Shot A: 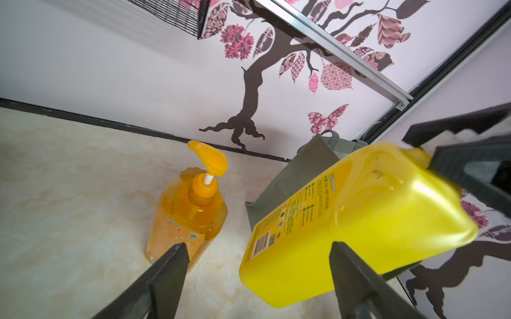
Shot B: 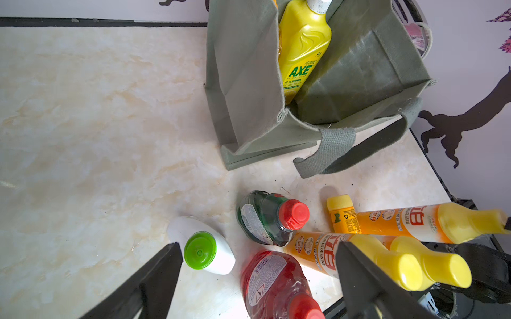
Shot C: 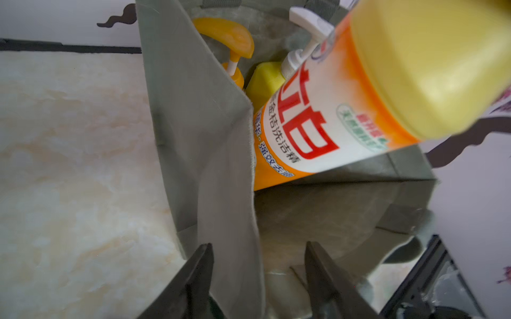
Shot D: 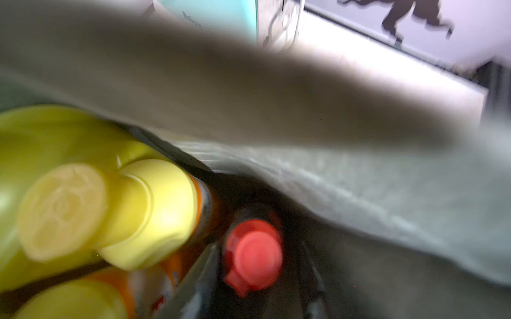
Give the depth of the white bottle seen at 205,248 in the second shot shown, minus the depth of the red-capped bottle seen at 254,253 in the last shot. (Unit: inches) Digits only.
3.2
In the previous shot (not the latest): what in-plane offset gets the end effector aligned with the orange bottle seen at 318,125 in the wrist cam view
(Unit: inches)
1.2 to the right / 2.4 up
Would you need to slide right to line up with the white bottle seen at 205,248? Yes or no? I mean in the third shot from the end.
No
